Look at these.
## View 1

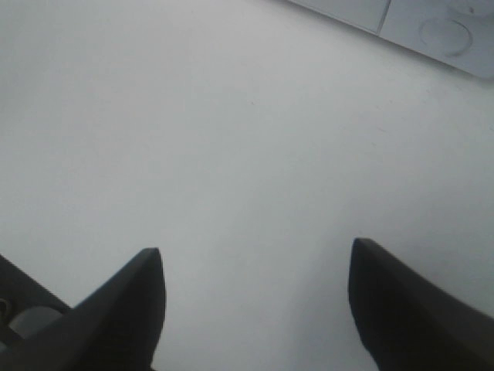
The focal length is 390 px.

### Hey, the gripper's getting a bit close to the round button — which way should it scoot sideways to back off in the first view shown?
Left

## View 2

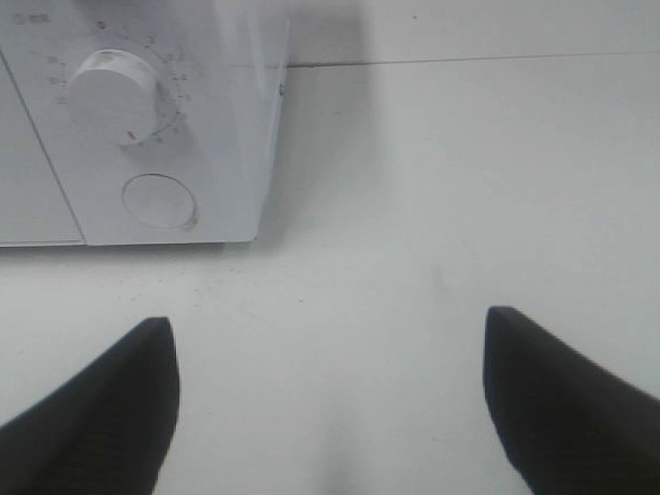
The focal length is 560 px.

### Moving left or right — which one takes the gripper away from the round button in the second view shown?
Right

